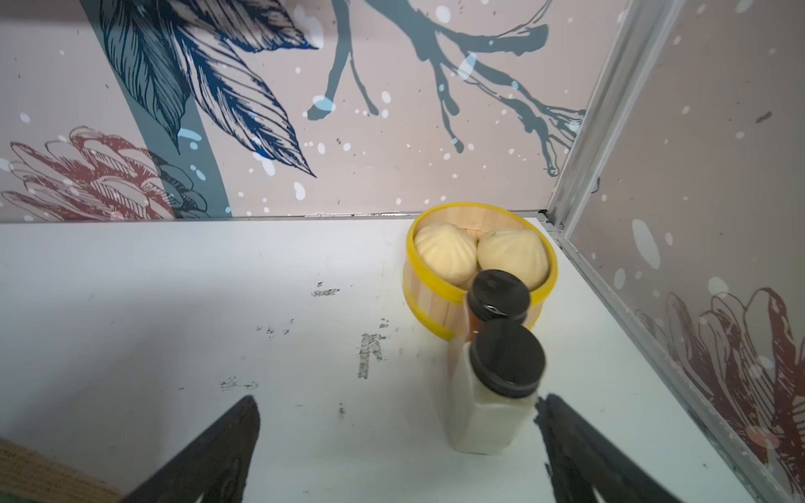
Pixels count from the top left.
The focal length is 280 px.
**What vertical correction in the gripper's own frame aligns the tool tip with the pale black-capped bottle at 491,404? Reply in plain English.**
The gripper's vertical error to the pale black-capped bottle at 491,404, expressed in its own frame, is 0.065 m down.

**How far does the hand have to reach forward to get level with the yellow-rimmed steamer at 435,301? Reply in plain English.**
Approximately 0.165 m.

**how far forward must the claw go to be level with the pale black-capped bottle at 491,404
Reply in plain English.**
Estimated 0.050 m.

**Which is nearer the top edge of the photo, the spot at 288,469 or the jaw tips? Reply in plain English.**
The jaw tips are nearer the top of the photo than the spot at 288,469.

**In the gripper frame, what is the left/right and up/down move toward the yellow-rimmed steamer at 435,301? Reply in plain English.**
To line the gripper up with the yellow-rimmed steamer at 435,301 in its own frame, it should move 0.033 m right and 0.080 m down.

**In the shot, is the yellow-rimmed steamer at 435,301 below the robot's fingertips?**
No.

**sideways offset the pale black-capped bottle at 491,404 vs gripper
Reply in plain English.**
0.054 m right to line up with the pale black-capped bottle at 491,404.

